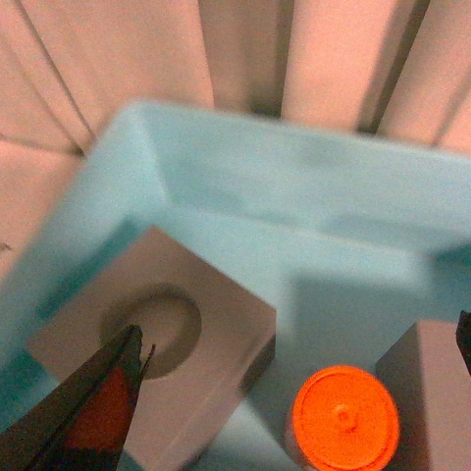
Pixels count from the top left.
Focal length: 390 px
1. How far from the tips of my gripper is the orange cylinder at <342, 426>?
0.096 m
2. In the direction the gripper is pointing, how far off is the blue box at <366, 235>?
0.192 m
3. lateral offset of the blue box at <366, 235> from the gripper fingers?
Right by 0.081 m
